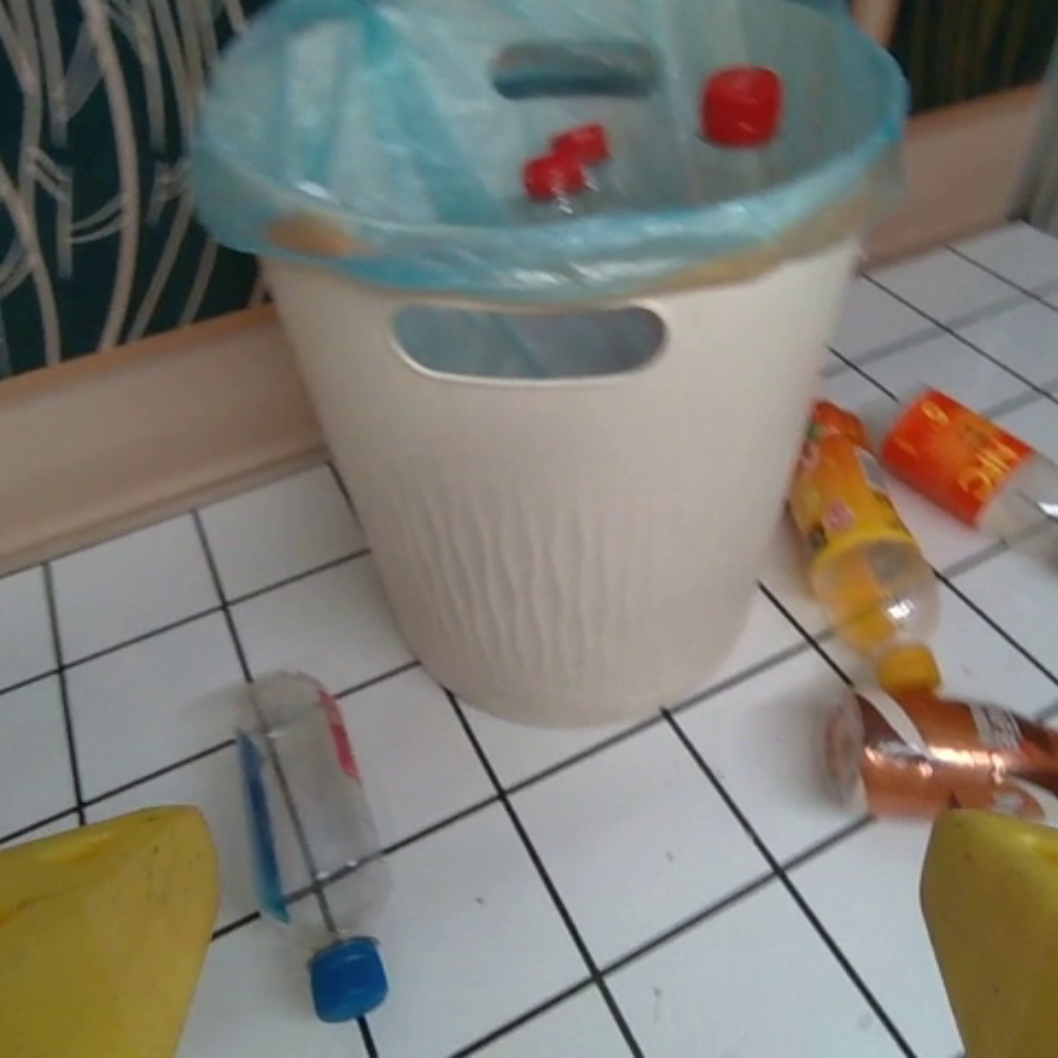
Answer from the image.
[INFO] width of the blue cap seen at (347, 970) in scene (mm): 30
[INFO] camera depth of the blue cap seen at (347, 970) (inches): 14.0
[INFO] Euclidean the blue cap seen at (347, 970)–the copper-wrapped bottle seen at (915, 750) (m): 0.264
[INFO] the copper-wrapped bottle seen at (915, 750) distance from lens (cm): 39.2
